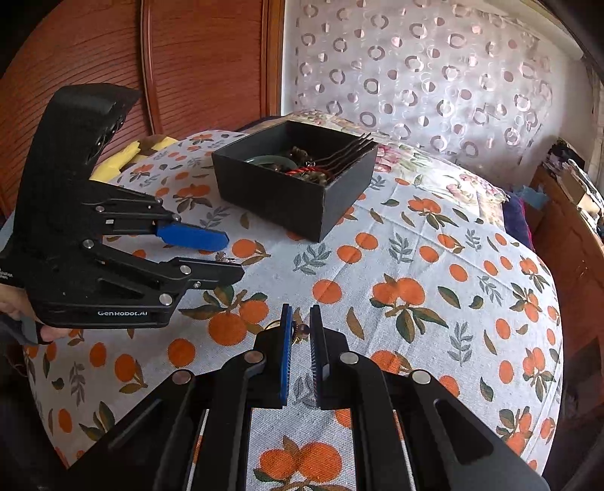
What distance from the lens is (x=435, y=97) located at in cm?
130.6

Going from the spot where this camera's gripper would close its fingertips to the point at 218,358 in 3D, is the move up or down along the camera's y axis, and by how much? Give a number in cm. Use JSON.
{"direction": "down", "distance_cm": 3.0}

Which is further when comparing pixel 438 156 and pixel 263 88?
pixel 438 156

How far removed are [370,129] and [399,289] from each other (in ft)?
6.827

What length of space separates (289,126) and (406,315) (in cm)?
25.6

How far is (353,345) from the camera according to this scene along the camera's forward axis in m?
0.142

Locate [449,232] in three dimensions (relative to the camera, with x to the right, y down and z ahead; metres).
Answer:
(0.165, -0.025, 0.220)

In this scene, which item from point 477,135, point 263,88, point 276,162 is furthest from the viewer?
point 477,135

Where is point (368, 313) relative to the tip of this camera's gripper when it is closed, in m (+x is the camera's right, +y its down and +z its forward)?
(0.047, 0.005, 0.028)

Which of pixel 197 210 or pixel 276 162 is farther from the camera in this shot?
pixel 276 162

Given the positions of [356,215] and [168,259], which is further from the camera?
[356,215]

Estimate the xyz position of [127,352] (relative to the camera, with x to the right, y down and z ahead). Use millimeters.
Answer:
(-127, 71, 124)

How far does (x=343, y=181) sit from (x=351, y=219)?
5.4 centimetres

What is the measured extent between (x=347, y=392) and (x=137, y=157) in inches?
27.75

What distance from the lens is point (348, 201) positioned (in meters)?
0.217

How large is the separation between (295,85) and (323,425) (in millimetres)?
2453

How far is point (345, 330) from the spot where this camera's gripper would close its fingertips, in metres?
0.037

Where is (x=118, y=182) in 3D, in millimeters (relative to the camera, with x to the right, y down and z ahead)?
(-306, -122, 287)

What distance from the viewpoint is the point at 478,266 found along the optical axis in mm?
188

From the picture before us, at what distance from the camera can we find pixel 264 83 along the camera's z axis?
3.522 feet

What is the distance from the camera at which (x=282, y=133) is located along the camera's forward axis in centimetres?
27.3

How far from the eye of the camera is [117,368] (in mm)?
114

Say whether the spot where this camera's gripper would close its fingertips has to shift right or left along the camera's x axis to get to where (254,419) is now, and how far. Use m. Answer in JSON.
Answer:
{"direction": "left", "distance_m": 0.028}

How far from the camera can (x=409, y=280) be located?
0.581 ft

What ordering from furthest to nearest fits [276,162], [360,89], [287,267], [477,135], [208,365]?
[360,89] → [477,135] → [276,162] → [287,267] → [208,365]

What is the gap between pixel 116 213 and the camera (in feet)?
0.403

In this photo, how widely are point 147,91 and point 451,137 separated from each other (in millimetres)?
2064
